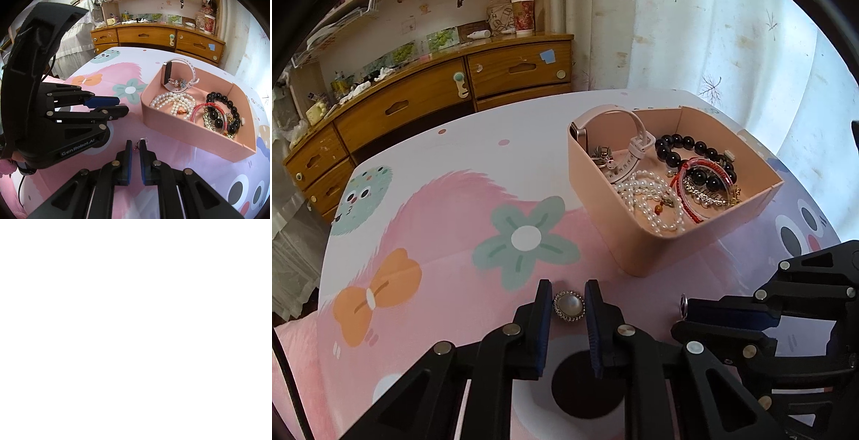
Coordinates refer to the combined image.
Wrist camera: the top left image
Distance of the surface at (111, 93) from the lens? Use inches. About 7.7 in.
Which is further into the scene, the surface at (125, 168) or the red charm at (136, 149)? The red charm at (136, 149).
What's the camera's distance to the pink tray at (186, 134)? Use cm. About 11.2 cm.
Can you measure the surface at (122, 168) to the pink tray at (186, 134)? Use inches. About 3.2 in.
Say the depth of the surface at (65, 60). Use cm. About 107.0 cm.
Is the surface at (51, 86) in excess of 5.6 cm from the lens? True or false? True.
